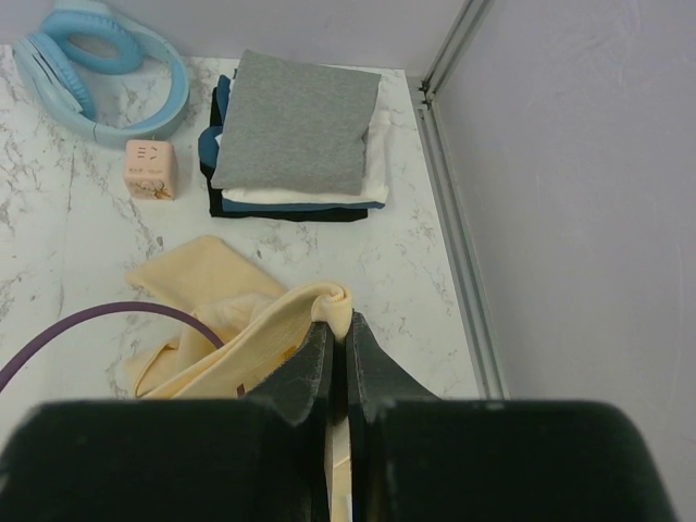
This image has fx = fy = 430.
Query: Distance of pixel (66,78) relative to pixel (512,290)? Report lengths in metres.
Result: Best guess: 0.648 metres.
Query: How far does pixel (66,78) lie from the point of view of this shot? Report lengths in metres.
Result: It's roughly 0.513 metres from the lens.
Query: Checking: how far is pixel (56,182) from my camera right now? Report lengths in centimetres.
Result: 55.1 centimetres from the camera.
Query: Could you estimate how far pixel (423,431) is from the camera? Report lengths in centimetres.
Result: 3.3 centimetres or so.
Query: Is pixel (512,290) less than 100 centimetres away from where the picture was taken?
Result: yes
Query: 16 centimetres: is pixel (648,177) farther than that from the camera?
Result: yes
